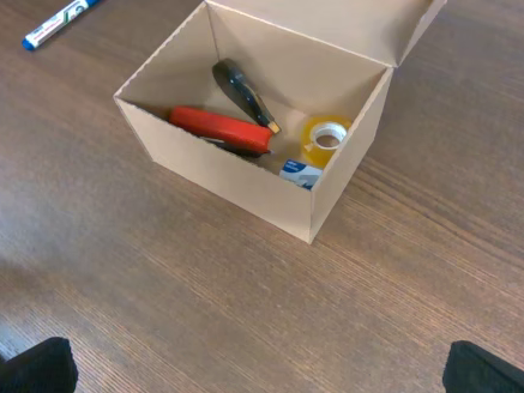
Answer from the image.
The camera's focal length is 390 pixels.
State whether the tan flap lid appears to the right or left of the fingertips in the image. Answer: Right
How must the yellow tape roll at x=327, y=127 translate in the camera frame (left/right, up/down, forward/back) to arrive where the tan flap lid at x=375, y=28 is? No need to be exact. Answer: Right: 3 cm, up: 8 cm, back: 6 cm
